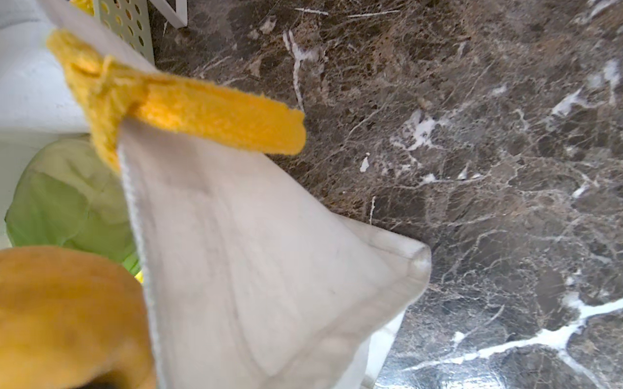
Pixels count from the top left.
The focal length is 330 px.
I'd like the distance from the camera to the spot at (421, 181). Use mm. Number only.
271
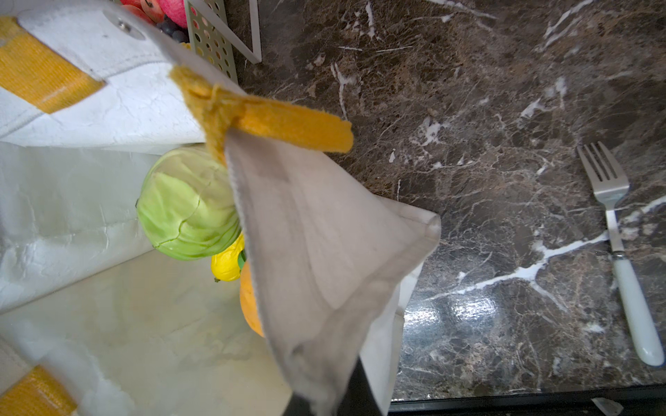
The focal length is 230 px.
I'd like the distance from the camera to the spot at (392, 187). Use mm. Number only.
268
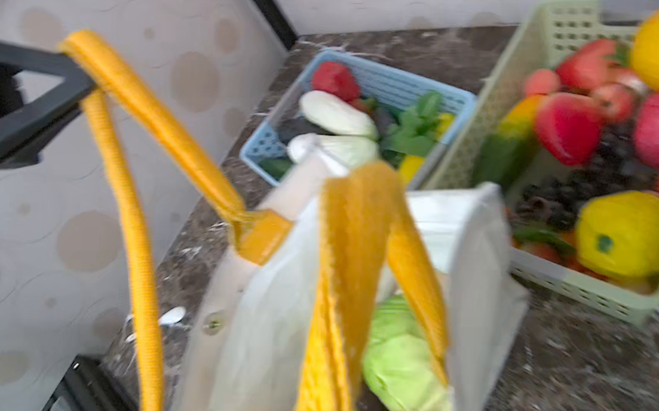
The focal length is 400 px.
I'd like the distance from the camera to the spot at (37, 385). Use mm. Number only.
686
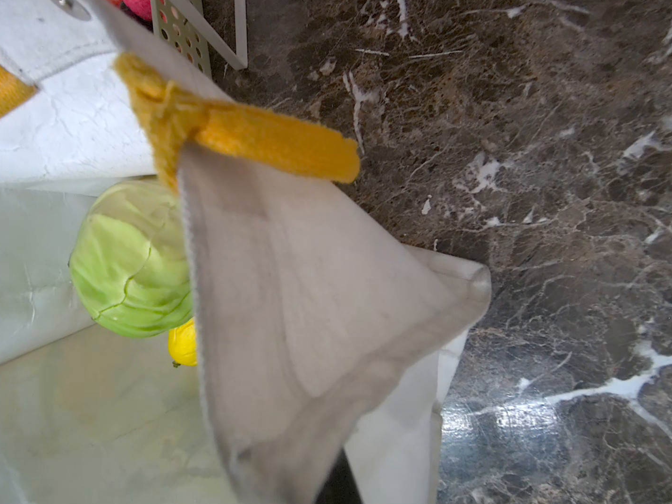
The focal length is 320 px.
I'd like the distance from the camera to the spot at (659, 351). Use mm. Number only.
223
